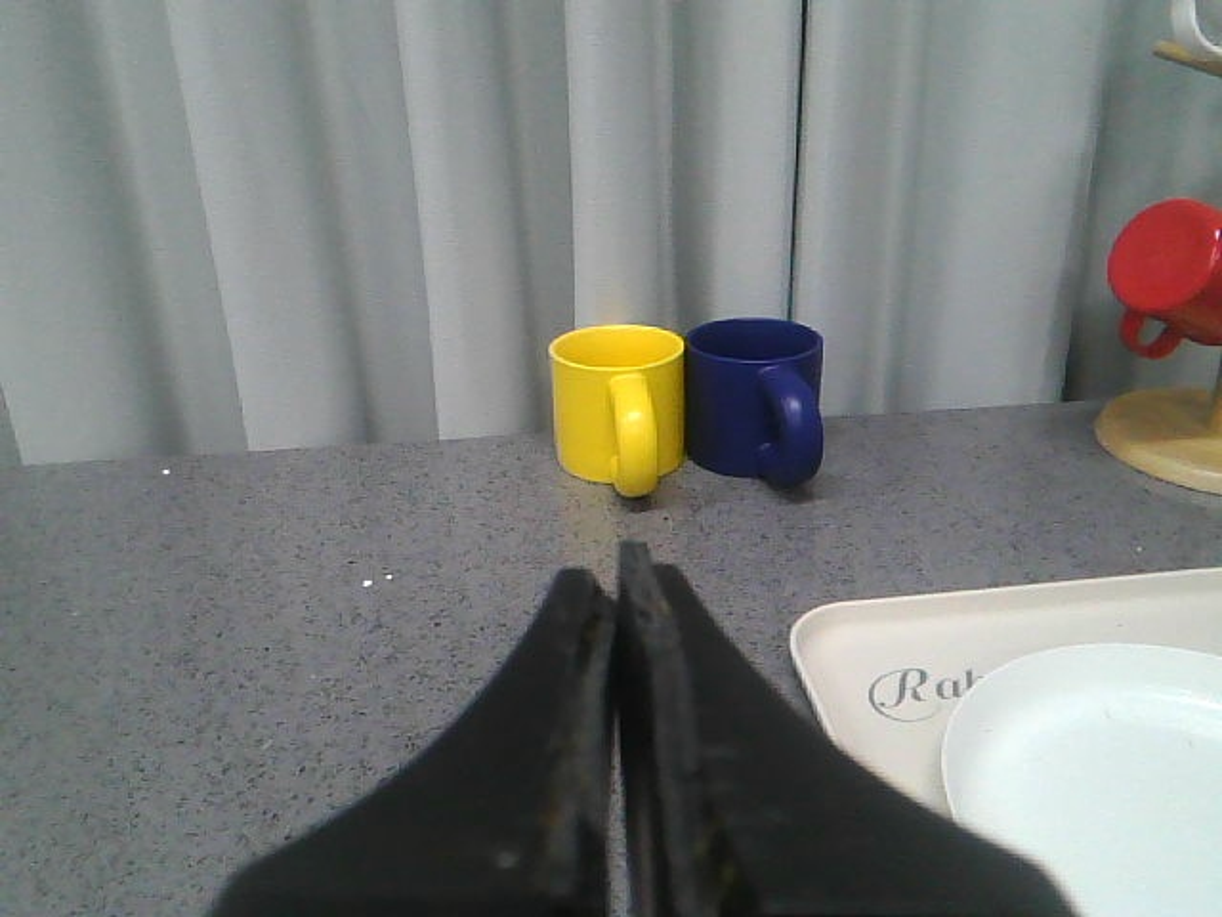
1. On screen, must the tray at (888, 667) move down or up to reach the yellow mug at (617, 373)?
up
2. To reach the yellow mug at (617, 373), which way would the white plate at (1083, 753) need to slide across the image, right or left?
left
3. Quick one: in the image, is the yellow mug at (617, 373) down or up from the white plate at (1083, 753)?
up
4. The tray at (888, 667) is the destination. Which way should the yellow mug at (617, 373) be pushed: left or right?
right
